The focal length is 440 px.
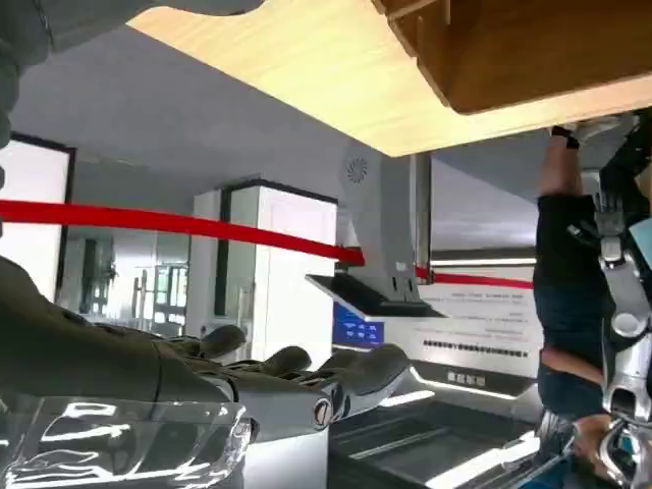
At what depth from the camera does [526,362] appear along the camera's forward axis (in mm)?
6136

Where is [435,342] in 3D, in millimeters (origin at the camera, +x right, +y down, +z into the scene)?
(1638, 1485, 6746)

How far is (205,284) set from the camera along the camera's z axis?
12.396 ft

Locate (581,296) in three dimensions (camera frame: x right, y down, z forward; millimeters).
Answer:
(1150, 238, 2055)

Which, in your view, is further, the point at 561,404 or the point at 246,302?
the point at 246,302

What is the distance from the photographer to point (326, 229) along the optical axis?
4.07 meters

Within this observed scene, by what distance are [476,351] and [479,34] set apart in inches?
266.81

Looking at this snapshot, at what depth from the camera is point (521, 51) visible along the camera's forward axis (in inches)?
7.88

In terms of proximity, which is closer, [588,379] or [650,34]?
[650,34]

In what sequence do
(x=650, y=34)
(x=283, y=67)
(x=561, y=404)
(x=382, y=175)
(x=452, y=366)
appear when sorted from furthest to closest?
(x=452, y=366) > (x=561, y=404) > (x=382, y=175) > (x=283, y=67) > (x=650, y=34)

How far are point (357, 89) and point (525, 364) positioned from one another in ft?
21.42

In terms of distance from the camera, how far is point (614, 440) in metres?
1.85

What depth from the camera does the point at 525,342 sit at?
6.21m

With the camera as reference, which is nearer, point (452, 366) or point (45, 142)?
point (45, 142)

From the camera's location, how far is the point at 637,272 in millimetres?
1649

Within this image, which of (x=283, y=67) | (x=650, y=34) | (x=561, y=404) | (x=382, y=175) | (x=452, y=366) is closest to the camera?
(x=650, y=34)

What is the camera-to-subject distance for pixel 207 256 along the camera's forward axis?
12.584 feet

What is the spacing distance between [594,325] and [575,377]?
0.27 m

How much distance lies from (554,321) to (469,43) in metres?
2.24

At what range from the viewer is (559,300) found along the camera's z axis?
6.940 ft

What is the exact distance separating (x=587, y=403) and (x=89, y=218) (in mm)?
2209

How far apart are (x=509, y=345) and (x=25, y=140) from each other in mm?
6107

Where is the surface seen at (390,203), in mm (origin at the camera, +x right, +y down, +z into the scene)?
(222, -144, 1559)
